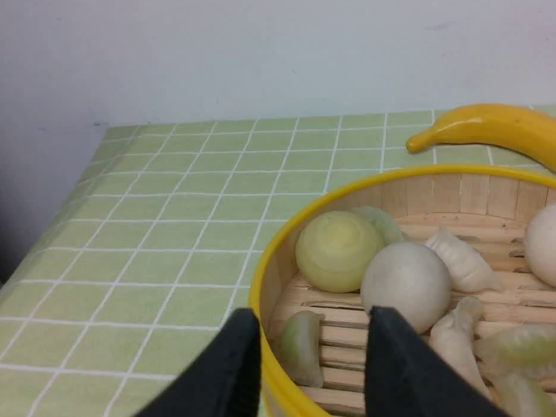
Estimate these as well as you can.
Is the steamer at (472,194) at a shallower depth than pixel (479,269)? nope
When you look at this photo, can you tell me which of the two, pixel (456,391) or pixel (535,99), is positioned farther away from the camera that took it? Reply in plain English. It would be pixel (535,99).
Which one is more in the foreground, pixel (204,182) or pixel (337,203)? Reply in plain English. Pixel (337,203) is nearer.
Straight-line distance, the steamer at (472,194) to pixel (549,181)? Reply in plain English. About 0.051 m.
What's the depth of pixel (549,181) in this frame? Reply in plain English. Close to 0.324 m.
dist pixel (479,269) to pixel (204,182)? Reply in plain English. I'd say 0.281 m.
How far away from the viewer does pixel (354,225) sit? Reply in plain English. I'd estimate 0.315 m.
